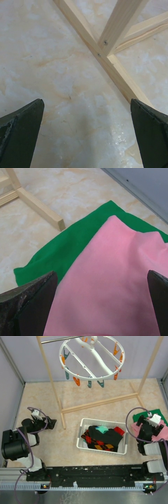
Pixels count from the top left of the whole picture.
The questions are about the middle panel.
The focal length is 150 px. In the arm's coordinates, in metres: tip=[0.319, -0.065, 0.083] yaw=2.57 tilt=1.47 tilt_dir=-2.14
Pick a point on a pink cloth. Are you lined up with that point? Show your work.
Pink cloth: at (132, 272)
Spot straight below the gripper: (102, 284)
Error right in the picture ≈ 0.034 m
Error up in the picture ≈ 0.014 m
Picture right, in the arm's axes = (cos(yaw), sin(yaw)) = (cos(2.57), sin(2.57)) = (-0.841, 0.541)
Picture up, in the arm's axes = (-sin(yaw), cos(yaw)) = (-0.541, -0.841)
Move = error right × picture right + error up × picture up = 0.034 × (-0.841, 0.541) + 0.014 × (-0.541, -0.841) = (-0.036, 0.007) m
New position = tip + move = (0.319, -0.065) + (-0.036, 0.007) = (0.283, -0.058) m
Distance to move = √((-0.036)² + 0.007²) = 0.037 m
Lined up (within 0.02 m)? 0.037 ≥ 0.02, so no
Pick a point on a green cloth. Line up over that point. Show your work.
Green cloth: at (62, 248)
Spot straight below the gripper: (102, 284)
Error right in the picture ≈ -0.060 m
Error up in the picture ≈ 0.064 m
Picture right, in the arm's axes = (cos(yaw), sin(yaw)) = (cos(2.57), sin(2.57)) = (-0.841, 0.541)
Picture up, in the arm's axes = (-sin(yaw), cos(yaw)) = (-0.541, -0.841)
Move = error right × picture right + error up × picture up = -0.060 × (-0.841, 0.541) + 0.064 × (-0.541, -0.841) = (0.016, -0.086) m
New position = tip + move = (0.319, -0.065) + (0.016, -0.086) = (0.335, -0.151) m
Distance to move = √(0.016² + (-0.086)²) = 0.087 m
Already lined up (within 0.02 m)? 0.087 ≥ 0.02, so no
